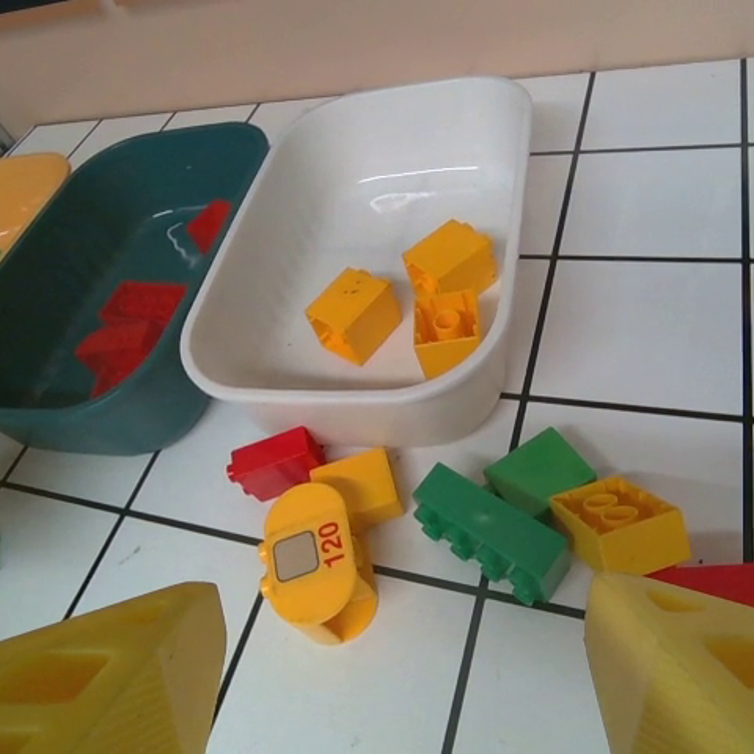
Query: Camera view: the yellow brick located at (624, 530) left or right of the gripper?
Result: Right
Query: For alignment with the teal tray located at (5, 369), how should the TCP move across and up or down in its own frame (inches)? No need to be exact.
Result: Left: 10 in, then down: 4 in
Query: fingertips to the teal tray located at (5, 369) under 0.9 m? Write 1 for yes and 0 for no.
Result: 1
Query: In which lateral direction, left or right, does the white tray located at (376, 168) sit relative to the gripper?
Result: Left
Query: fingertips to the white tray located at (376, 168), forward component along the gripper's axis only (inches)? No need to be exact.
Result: 15 in
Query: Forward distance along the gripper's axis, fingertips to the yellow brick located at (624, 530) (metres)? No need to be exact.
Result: 0.10 m
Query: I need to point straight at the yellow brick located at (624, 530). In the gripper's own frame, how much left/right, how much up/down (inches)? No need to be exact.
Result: Right: 3 in, then down: 3 in
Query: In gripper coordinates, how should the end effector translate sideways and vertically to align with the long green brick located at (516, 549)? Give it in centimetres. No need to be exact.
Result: Right: 5 cm, then down: 9 cm
